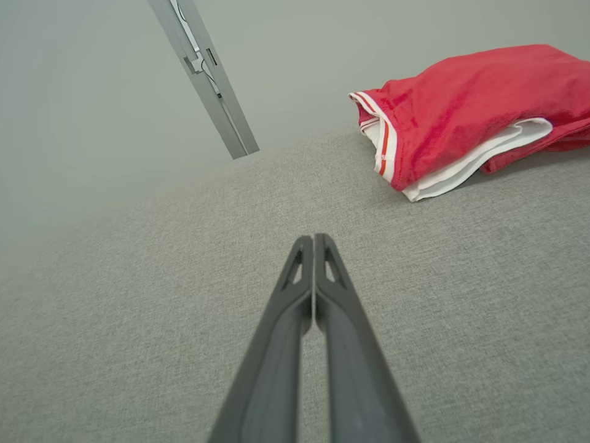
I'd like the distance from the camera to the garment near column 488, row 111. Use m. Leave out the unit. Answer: 0.234
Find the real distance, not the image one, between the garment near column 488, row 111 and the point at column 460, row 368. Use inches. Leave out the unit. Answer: 7.6
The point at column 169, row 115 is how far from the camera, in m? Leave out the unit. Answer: 0.723
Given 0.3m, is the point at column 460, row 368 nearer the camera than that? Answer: Yes
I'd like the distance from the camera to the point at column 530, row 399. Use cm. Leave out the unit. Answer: 13.9
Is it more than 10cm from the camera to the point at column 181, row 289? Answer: Yes
